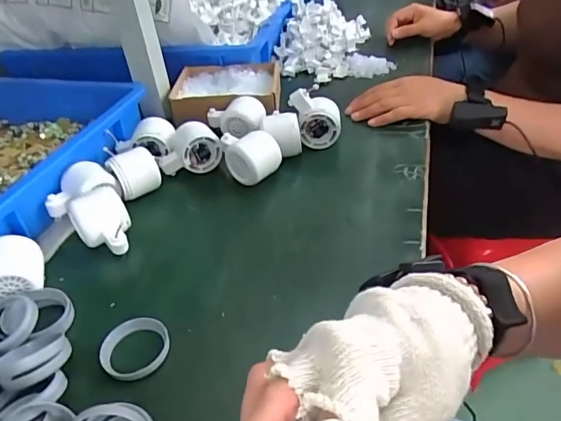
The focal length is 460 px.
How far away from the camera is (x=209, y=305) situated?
0.44 meters

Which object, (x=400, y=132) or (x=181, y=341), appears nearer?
(x=181, y=341)

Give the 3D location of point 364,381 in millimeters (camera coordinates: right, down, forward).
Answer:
(40, 81, 218)

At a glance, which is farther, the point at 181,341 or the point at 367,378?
the point at 181,341

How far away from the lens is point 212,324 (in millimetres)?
431

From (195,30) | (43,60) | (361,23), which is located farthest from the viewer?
(361,23)

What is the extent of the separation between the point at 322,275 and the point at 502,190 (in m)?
0.46

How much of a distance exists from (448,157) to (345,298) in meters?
0.42

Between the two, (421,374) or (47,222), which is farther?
(47,222)

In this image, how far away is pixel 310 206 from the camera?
54.6cm

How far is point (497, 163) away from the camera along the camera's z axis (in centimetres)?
74.9

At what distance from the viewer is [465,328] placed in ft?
0.84

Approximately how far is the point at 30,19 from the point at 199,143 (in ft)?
1.72

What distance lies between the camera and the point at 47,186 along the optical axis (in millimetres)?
546

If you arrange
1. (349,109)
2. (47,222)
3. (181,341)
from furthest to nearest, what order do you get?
(349,109), (47,222), (181,341)

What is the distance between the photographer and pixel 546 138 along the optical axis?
0.67 meters

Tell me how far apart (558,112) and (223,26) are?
22.85 inches

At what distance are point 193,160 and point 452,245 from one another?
59.2 centimetres

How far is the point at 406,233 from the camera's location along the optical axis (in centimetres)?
50.0

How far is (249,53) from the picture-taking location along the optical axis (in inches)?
31.63

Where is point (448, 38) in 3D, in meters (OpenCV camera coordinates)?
(0.375, -0.383, 1.029)

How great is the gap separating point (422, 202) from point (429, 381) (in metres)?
0.34

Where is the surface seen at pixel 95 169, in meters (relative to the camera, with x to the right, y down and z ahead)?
(-0.231, -0.051, 0.577)
